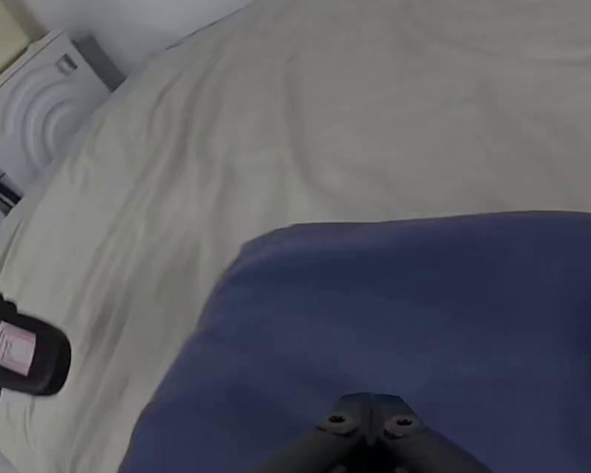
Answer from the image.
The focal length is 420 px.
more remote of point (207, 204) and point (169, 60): point (169, 60)
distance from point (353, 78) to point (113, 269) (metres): 0.316
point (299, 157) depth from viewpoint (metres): 0.357
